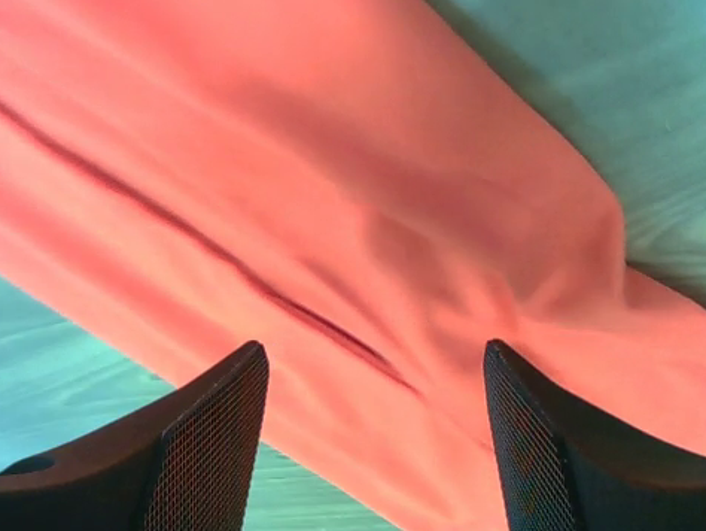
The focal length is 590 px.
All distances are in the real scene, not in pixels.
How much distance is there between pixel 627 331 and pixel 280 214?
0.381 ft

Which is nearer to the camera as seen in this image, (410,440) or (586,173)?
(586,173)

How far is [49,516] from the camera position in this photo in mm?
59

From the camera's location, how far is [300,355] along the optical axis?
9.61 inches

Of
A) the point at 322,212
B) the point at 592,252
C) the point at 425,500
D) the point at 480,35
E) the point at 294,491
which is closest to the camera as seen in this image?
the point at 480,35

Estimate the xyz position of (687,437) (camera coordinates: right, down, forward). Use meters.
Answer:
(0.120, 0.062, 0.198)

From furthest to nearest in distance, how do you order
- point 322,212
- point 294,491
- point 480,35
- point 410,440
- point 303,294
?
1. point 294,491
2. point 410,440
3. point 303,294
4. point 322,212
5. point 480,35

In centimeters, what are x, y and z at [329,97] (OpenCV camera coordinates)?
(-0.6, -4.6, 16.1)

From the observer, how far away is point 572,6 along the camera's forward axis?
4.93 inches

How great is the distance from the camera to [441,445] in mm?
254

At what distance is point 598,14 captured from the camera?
124 mm

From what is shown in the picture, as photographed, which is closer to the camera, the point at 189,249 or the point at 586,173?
the point at 586,173

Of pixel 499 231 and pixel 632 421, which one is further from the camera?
pixel 632 421

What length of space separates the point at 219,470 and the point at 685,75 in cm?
12.9

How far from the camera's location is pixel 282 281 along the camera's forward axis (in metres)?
0.218

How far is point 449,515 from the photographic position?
0.295 m

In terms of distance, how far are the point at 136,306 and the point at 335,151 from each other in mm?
137

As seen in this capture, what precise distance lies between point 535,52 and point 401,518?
0.845 feet

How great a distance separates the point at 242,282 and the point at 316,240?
44 millimetres

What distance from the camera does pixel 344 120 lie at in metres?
0.164

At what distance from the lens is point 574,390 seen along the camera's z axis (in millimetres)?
200

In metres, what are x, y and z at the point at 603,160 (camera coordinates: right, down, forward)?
(0.064, -0.027, 0.145)
